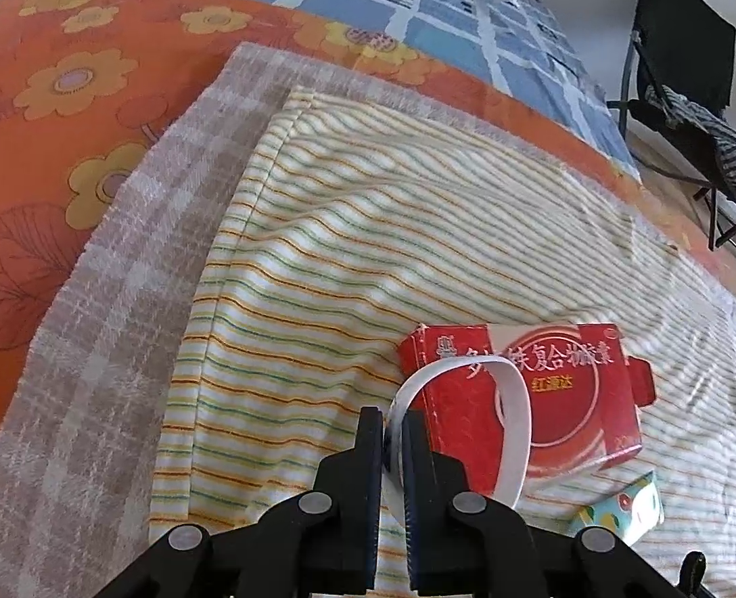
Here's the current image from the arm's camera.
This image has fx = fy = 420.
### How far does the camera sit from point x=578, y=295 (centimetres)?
Around 25.5 centimetres.

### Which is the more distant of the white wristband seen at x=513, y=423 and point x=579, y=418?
Point x=579, y=418.

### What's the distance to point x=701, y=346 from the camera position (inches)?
Around 11.8 inches.

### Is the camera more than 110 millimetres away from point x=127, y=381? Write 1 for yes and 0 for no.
1

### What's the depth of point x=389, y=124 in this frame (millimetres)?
Around 267 millimetres.

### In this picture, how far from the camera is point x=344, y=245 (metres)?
Around 0.208 metres.

